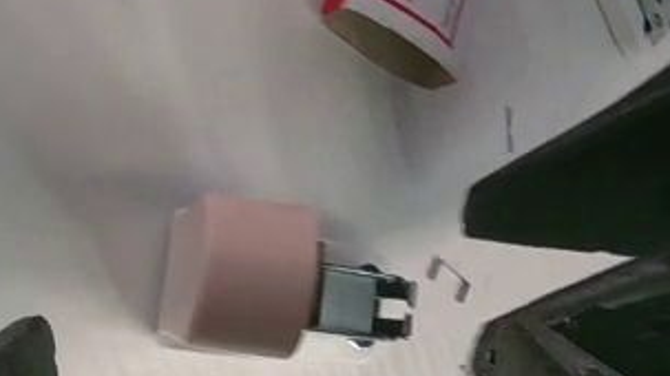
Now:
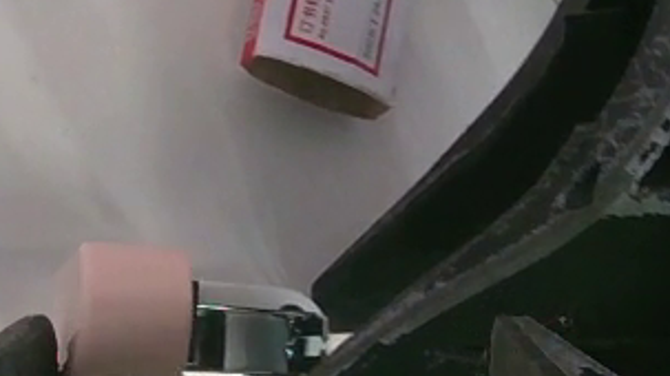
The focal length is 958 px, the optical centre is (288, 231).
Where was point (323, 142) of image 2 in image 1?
[381, 107]
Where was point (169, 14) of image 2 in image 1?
out of view
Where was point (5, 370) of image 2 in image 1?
on the gripper
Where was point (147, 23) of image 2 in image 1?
out of view
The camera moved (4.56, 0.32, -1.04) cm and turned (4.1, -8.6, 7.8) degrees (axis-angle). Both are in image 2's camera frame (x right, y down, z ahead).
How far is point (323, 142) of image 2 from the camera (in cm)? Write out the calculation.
In image 1: (381, 107)
Lens distortion: small
With the camera's turn undone = (381, 107) rotated by (-4.1, 8.6, -7.8) degrees = (514, 152)
Parallax in x = 514 - 323 = 191 px
Pixels from centre = 514 - 288 = 226 px
Depth = (focal length × move right - pixels from centre × move ahead) / parallax = (958 × 4.56 - 226 × (-1.04)) / 191 = (4368.48 - (-235.04)) / 191 = 4603.52 / 191 = 24.1 cm
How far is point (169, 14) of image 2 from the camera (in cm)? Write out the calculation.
In image 1: out of view, so can't triangulate
Depth by eye ≈ 22.4 cm
